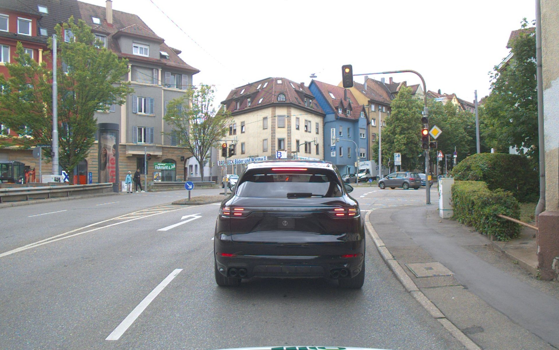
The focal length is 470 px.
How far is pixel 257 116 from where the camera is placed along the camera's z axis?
236 ft

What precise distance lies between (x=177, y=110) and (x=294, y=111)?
78.4 ft

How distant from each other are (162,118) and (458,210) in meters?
47.0

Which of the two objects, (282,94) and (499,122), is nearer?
(499,122)

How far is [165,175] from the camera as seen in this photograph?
4572 cm

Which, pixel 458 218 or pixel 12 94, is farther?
pixel 12 94

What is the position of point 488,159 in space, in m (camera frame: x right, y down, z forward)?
(6.85, -0.40, 15.79)

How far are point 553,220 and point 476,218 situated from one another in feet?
12.8

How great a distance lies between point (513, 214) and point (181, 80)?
5324 cm

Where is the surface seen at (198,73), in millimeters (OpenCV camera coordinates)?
(-10588, -11587, 58369)

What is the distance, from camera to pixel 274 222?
5.51 metres

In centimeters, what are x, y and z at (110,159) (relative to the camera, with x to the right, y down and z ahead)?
(-1241, -84, 3363)

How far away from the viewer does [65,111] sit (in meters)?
29.6

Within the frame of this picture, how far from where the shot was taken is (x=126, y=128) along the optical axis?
52920mm

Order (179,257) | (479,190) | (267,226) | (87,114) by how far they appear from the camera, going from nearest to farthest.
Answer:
(267,226) < (179,257) < (479,190) < (87,114)

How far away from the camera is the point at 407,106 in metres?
65.4

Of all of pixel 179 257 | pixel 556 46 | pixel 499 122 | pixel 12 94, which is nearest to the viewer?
pixel 556 46

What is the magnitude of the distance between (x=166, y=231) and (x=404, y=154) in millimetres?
56929

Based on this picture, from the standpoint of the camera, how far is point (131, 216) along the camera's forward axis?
50.8 ft

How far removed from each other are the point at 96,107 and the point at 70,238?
20.3 meters

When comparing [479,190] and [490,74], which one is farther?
[490,74]

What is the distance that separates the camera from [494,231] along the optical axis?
341 inches

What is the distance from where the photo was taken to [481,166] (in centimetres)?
1566
